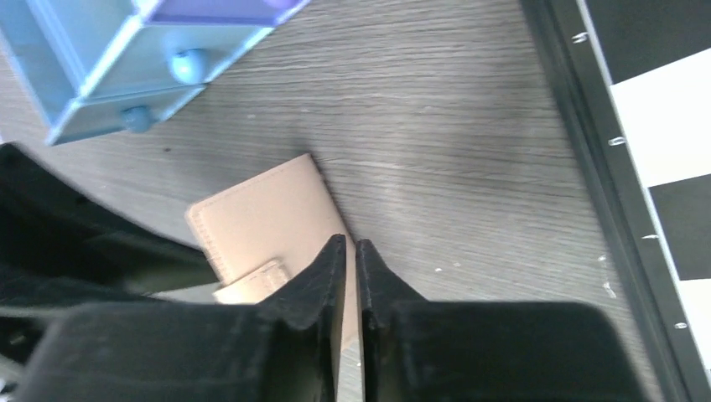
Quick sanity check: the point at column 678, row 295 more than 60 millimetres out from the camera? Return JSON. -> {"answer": true}
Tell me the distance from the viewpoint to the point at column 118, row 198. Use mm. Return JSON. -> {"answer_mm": 380}
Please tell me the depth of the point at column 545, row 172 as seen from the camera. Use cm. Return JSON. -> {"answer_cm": 15.2}
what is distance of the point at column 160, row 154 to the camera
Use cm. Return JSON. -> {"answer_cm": 30.5}
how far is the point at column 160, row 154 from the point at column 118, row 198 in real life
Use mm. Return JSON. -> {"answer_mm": 120}
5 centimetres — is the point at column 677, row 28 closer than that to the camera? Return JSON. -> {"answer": false}
